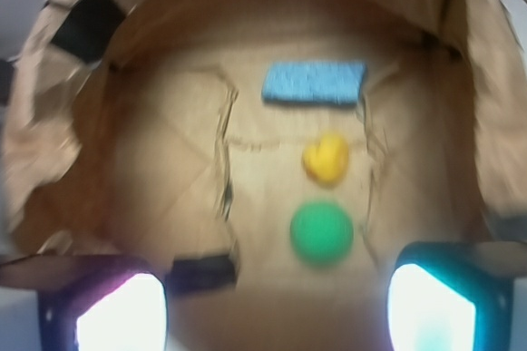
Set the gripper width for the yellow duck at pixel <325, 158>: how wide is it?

3.3 cm

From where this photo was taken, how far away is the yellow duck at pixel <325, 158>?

20.2 cm

